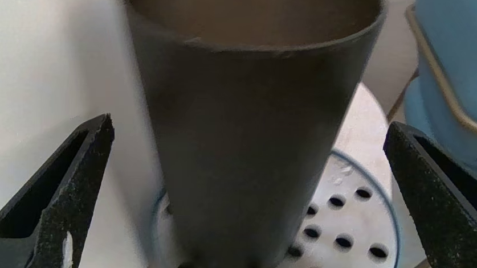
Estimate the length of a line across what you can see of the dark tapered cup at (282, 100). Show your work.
True span ≈ 6.1 cm
Edge pixels: (152, 129), (357, 84)
Span in the image = √((357 − 152)² + (129 − 84)²) = 210 px
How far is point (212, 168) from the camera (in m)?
0.112
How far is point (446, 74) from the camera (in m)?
0.689
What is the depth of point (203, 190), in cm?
12.2
